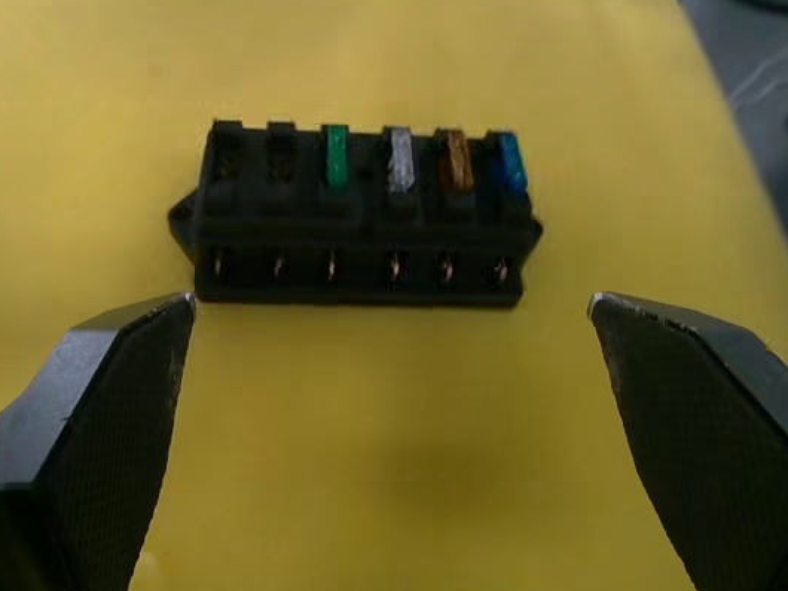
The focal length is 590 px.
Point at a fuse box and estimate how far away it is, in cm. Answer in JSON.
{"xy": [359, 214], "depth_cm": 15.8}
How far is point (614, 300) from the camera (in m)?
0.098
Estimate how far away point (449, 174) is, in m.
0.161
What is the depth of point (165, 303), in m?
0.092
